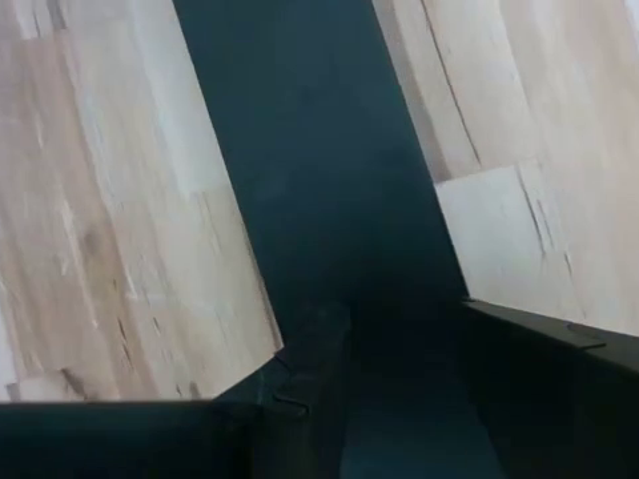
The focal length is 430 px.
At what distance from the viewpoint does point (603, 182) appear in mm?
139

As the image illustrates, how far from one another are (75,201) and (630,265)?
0.657ft

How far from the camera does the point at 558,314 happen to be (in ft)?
0.467

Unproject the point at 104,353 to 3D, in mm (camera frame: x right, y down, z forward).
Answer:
(-79, 42, 168)

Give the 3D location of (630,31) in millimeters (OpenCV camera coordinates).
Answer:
(106, -71, 136)

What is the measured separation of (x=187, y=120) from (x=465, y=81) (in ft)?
0.327

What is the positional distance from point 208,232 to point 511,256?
0.108 meters

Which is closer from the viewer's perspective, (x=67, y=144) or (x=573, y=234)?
(x=573, y=234)

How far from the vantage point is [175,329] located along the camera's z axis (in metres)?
0.163

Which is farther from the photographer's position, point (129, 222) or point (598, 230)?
point (129, 222)

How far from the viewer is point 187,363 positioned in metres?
0.163

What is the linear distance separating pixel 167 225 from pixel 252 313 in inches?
1.76

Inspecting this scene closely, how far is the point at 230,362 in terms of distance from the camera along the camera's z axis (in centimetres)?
16.1

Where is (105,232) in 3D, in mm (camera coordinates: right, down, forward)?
(-78, -3, 167)

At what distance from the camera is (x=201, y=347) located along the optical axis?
0.532 feet

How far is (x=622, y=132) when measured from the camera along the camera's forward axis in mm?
137

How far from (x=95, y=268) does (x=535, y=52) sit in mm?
176

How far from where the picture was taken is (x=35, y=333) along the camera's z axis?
6.76 inches

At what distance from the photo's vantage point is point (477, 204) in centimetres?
14.6

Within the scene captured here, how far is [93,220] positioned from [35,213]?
2.3 cm
